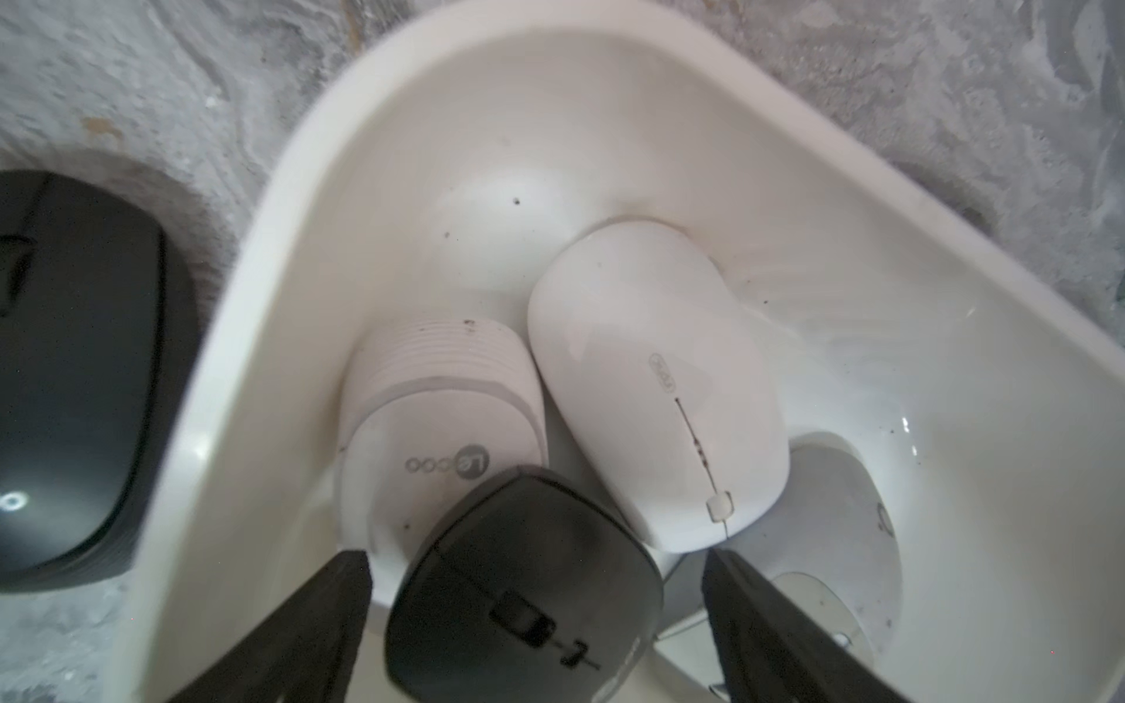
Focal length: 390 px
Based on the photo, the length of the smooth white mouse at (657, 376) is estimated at 3.8 in.
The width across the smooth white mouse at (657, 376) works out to 2.4 in.
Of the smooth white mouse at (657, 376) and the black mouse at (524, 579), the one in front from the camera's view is the black mouse.
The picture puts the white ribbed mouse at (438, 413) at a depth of 3.8 in.
